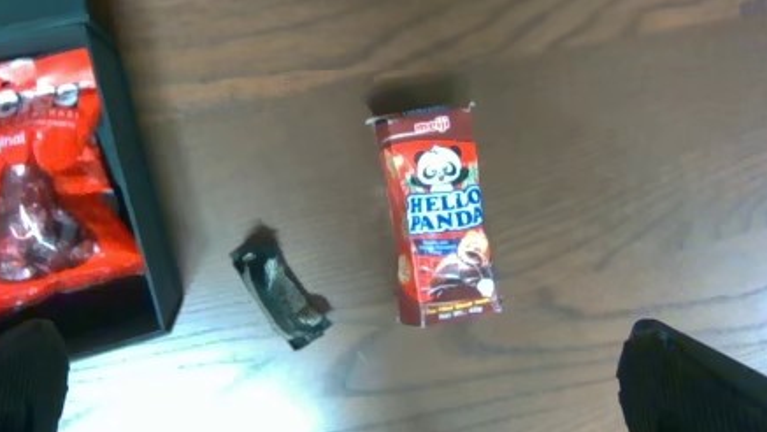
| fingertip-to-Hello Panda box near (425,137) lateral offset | Right 54 mm |
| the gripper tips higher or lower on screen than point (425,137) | Lower |
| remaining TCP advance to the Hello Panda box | 275 mm |
